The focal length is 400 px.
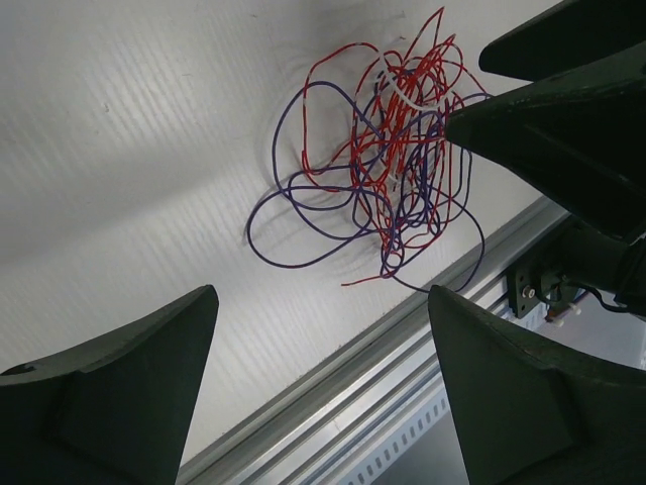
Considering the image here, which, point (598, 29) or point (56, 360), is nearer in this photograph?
point (56, 360)

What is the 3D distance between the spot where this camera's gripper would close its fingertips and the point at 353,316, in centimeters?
15.9

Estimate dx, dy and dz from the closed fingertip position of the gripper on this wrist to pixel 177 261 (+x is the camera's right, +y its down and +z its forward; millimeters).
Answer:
(-79, -10, 67)

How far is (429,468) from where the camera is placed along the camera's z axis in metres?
0.439

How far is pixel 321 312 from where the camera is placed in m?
0.284

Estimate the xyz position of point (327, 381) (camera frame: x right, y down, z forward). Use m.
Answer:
(0.002, 0.104, 0.311)

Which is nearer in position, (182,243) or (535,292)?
(182,243)

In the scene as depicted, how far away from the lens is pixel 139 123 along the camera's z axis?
186 mm

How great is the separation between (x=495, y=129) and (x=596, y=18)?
0.059 metres

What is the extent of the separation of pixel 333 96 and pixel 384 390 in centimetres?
24.9

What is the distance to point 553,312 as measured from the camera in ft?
1.583

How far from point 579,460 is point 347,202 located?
213 millimetres

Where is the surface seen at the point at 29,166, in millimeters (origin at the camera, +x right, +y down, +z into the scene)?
(-128, -36, 169)

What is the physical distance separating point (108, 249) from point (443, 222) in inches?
9.59

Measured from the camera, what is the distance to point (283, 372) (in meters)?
0.282

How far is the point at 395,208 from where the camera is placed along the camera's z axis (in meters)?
0.290

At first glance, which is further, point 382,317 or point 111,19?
point 382,317

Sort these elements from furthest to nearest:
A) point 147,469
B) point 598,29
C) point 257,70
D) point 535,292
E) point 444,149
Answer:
point 535,292 > point 444,149 > point 257,70 > point 598,29 > point 147,469

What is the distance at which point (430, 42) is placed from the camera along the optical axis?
0.263 m

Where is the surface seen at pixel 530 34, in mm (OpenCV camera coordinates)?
(87, -91, 167)

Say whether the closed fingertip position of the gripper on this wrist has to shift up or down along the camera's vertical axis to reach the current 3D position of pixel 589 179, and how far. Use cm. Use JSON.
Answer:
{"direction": "up", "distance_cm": 4.2}

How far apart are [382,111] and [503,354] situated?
0.668 ft

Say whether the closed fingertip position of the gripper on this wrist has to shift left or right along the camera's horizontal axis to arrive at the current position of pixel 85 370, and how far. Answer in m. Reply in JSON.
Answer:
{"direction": "left", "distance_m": 0.043}

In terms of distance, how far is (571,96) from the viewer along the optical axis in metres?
0.123

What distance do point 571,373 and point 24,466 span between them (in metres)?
0.090

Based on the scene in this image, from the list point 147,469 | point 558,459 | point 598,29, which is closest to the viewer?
point 558,459

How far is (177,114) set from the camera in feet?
0.636
